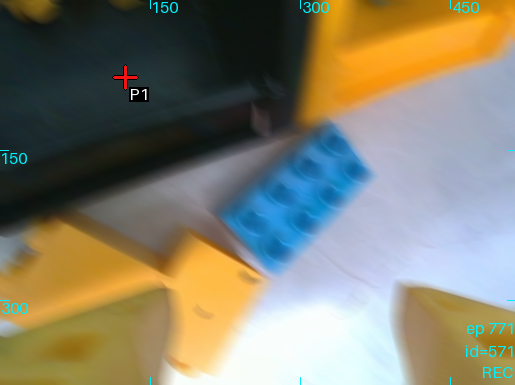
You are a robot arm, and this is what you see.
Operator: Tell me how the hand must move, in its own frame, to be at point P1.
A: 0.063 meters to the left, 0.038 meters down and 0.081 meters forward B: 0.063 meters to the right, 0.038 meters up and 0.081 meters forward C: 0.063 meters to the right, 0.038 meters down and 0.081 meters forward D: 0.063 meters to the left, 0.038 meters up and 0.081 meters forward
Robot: D
